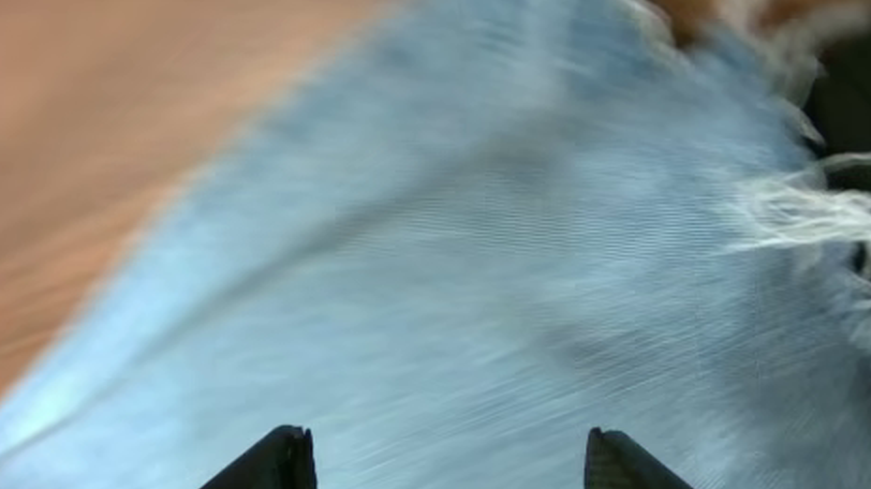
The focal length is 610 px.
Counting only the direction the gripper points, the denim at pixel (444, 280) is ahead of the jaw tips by 66 mm.
